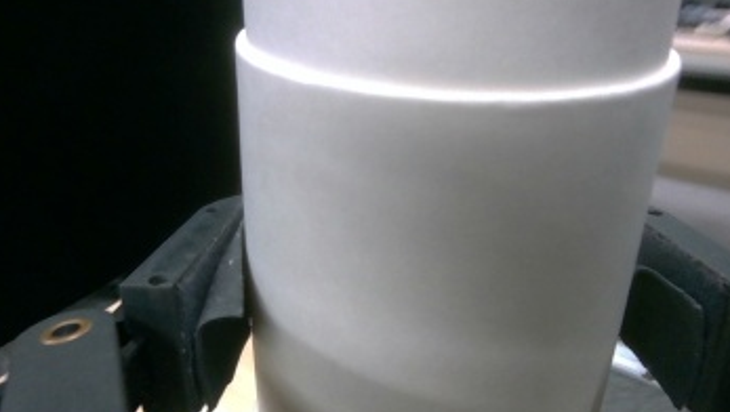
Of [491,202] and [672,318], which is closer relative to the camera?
[491,202]

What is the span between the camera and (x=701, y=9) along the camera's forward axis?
1549mm

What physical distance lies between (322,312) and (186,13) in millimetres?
1341

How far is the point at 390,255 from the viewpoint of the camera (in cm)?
5.4

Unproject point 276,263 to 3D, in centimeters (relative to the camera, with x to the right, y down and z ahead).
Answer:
(-1.2, 0.8, 6.4)

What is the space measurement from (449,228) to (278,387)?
1.66 inches

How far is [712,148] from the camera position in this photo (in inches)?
49.01

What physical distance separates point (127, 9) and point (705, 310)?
1.322 metres

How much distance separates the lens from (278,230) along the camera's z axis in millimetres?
62

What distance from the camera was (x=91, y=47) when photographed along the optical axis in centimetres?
106.3

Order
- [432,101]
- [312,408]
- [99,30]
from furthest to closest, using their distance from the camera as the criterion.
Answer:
[99,30], [312,408], [432,101]

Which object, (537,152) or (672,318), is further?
(672,318)

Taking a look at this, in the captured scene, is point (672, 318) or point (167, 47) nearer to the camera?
point (672, 318)

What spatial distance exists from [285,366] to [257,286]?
0.042ft

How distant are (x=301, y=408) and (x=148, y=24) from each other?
130.8 centimetres

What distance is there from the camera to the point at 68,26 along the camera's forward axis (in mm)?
1026

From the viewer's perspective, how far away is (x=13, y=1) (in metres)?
0.957

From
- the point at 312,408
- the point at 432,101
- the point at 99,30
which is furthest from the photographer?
the point at 99,30

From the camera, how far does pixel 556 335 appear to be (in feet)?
0.198

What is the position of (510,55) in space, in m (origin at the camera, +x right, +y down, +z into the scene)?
(0.014, -0.015, 0.043)

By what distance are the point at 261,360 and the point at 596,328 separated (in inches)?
2.06

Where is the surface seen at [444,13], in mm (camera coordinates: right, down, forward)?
(8, -18, 42)

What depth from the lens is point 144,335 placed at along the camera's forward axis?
6.8cm
